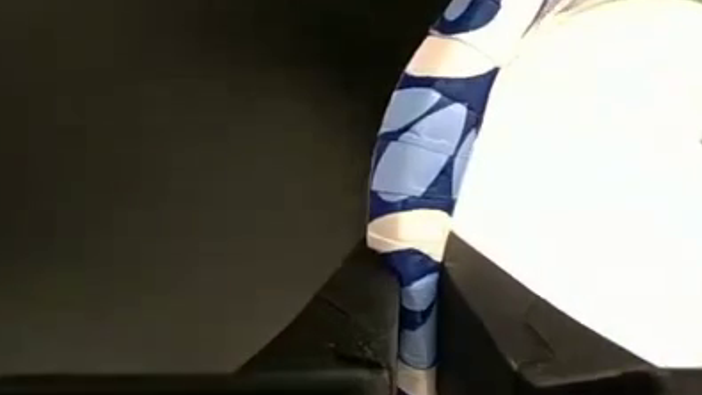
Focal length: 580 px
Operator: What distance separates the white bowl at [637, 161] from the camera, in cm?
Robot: roughly 15.9cm
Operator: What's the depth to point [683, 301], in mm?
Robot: roughly 170mm
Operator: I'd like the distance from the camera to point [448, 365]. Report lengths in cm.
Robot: roughly 8.4cm
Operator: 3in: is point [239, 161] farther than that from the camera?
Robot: yes
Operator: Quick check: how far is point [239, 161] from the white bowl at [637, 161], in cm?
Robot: roughly 11.2cm
